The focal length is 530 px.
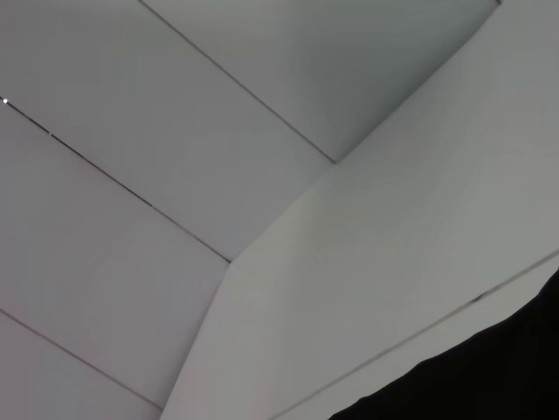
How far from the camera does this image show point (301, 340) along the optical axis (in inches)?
26.14

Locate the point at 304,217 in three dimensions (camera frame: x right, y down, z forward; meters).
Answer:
(0.037, 0.011, 0.995)

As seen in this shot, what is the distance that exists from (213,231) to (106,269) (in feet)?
0.79

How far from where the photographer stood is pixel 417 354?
45.0 cm

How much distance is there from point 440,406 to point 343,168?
25.92 inches

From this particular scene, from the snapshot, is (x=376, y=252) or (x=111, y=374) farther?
(x=111, y=374)

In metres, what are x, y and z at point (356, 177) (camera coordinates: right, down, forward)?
(0.122, -0.058, 0.894)

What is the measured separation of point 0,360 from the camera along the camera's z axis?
924 mm

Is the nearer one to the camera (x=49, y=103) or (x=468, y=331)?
(x=468, y=331)

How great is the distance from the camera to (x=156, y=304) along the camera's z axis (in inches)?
43.44

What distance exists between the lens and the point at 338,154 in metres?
1.03

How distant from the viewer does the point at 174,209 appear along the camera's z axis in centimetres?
116.2

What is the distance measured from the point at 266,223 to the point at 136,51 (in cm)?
43.4

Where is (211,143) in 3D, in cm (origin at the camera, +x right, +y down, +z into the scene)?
(-14.6, -13.7, 105.6)

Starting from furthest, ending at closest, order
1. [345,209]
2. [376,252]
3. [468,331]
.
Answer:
[345,209] → [376,252] → [468,331]

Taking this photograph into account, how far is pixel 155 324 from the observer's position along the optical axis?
108.3 centimetres

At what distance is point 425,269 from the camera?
0.53 meters

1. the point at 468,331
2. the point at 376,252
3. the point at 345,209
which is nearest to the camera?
the point at 468,331

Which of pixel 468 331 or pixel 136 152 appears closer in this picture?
pixel 468 331

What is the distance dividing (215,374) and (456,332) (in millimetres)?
522

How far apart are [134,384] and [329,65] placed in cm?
68.6

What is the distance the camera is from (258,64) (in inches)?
37.49

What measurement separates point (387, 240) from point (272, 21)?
46.9cm
